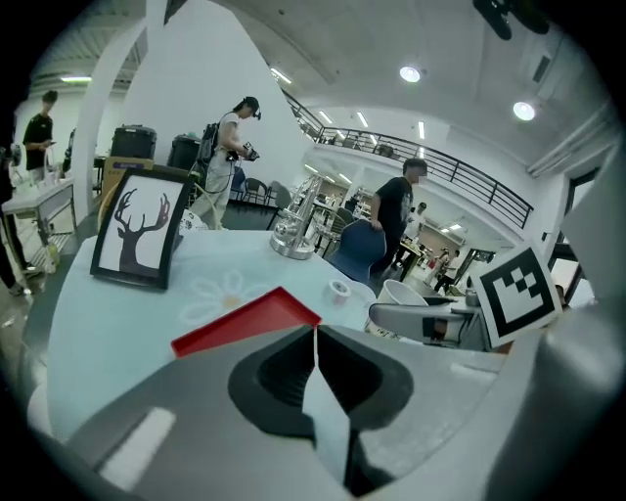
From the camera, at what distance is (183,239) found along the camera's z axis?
0.280m

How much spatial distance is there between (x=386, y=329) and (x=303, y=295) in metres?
0.199

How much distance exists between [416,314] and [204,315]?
0.259 metres

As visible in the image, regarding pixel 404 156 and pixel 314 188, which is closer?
pixel 314 188

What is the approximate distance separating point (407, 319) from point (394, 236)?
1.375 metres

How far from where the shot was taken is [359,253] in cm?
130.1

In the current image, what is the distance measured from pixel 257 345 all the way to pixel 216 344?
0.133 m

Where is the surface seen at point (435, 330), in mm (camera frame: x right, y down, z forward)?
(112, 72, 105)

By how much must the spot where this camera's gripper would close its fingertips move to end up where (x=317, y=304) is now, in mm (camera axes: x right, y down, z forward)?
(-3, 56, 188)

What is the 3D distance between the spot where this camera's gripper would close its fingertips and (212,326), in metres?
0.154

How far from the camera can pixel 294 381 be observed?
0.075 meters

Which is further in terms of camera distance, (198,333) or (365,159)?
(365,159)

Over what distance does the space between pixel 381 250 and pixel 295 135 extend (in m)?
3.300

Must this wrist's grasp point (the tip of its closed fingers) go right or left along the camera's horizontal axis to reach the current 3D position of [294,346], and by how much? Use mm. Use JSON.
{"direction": "left", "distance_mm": 20}

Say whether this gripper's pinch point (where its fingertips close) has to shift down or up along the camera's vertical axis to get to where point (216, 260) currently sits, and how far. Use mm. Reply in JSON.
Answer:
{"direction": "up", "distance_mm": 36}

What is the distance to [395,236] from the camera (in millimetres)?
1302

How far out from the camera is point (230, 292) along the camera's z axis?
0.756 ft

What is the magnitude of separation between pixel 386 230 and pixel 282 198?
1.237 metres

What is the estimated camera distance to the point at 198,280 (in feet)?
0.707

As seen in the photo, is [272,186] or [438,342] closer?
[438,342]

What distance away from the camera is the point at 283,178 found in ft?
10.644

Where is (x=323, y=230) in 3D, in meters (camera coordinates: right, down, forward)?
(0.100, -0.261, 1.721)

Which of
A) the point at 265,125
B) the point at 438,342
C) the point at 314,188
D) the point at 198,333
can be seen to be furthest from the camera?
the point at 265,125

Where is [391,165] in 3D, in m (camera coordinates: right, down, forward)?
(2.064, -2.333, 3.372)

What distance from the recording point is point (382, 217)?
1.280 metres

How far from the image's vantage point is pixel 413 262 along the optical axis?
80.99 inches

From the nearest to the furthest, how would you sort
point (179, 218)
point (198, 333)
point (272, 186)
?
point (198, 333)
point (179, 218)
point (272, 186)
